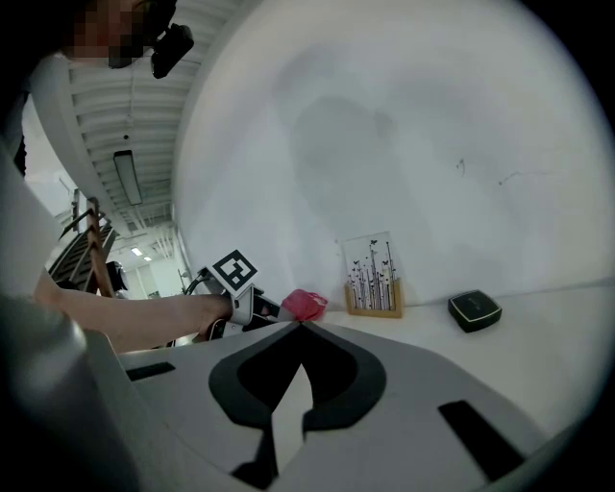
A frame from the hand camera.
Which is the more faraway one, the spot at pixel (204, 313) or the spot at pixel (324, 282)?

spot at pixel (324, 282)

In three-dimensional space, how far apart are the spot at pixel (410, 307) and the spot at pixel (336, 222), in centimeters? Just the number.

20.8

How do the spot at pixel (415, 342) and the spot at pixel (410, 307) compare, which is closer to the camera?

spot at pixel (415, 342)

